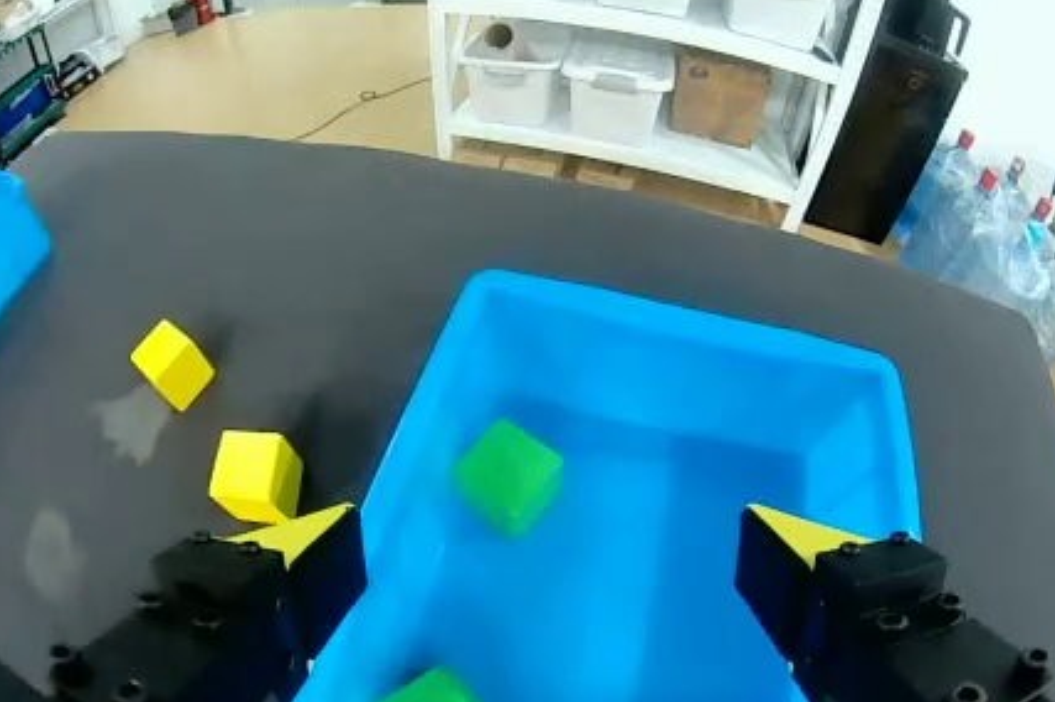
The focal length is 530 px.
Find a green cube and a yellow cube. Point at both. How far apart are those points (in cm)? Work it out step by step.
Green cube: pixel (507, 473), depth: about 18.2 cm
Yellow cube: pixel (171, 362), depth: about 20.2 cm
Offset across the image: about 17.7 cm
Depth offset = 20.2 - 18.2 = 2.0 cm
Distance = sqrt(offset across the image^2 + depth offset^2) = sqrt(17.7^2 + 2.0^2) = 17.8 cm
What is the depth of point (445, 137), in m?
1.490
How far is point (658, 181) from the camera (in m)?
1.527
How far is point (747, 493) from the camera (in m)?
0.211
